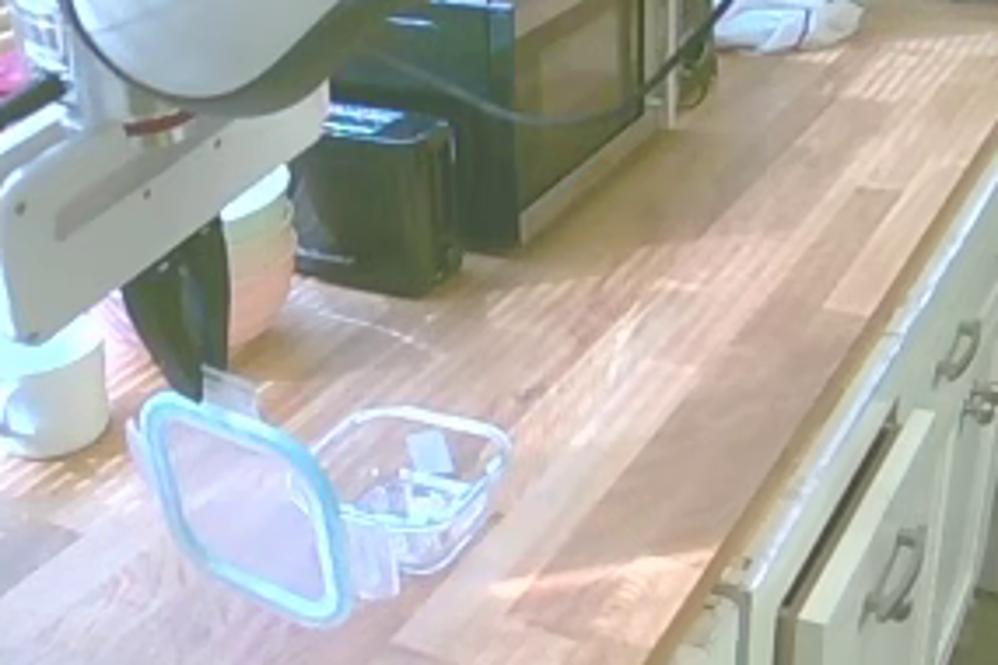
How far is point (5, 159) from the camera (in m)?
0.523
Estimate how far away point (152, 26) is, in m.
0.394
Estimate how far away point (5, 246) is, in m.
0.524
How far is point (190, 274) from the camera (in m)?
0.639
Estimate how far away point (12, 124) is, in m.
0.523
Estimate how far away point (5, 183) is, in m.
0.516
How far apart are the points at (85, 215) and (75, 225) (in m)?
0.006
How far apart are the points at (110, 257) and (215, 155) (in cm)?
6.8
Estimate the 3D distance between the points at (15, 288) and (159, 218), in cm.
7.7
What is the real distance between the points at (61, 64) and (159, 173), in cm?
7.0
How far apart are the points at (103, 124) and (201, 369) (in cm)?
15.7
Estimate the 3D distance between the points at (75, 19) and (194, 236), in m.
0.225
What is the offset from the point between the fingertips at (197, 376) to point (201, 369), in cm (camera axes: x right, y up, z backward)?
0.5, 0.4, 1.9
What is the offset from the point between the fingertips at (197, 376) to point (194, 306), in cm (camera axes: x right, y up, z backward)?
0.5, 3.4, 4.0
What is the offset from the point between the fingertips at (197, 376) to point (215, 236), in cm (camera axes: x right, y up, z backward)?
1.6, 6.6, 4.6
